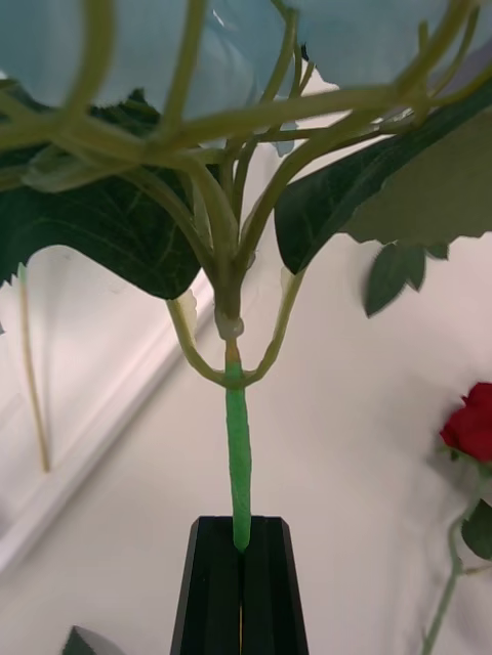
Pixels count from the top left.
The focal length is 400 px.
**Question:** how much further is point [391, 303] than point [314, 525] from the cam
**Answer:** about 6.3cm

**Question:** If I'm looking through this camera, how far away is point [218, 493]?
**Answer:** about 31.5cm

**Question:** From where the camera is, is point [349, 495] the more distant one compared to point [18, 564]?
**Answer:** yes

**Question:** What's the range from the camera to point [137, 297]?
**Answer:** about 33.0cm

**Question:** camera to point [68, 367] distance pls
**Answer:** about 30.8cm

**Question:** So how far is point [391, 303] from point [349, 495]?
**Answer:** about 18.0cm

